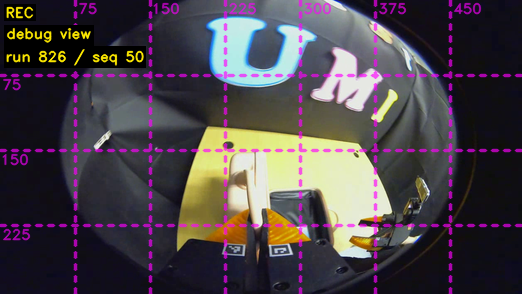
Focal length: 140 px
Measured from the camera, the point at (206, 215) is 38.6 cm away.
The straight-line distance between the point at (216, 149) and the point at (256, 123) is 24.5 cm.
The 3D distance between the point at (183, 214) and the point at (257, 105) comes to 57.0 cm.
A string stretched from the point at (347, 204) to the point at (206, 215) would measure 61.3 cm.
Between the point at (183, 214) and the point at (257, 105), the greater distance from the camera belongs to the point at (257, 105).
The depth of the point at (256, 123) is 66.2 cm.
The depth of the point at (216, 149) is 62.0 cm.
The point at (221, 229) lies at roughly 8.6 cm from the camera.
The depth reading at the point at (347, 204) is 48.5 cm.
